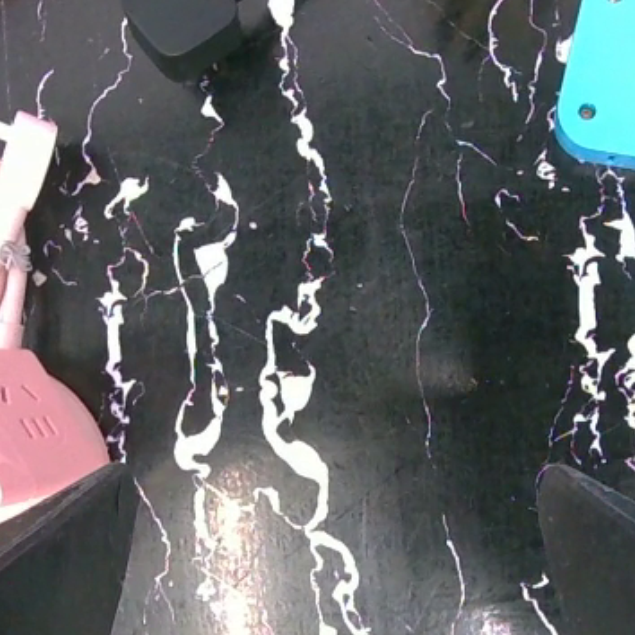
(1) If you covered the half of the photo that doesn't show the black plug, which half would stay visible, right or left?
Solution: left
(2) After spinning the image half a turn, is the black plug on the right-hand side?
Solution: yes
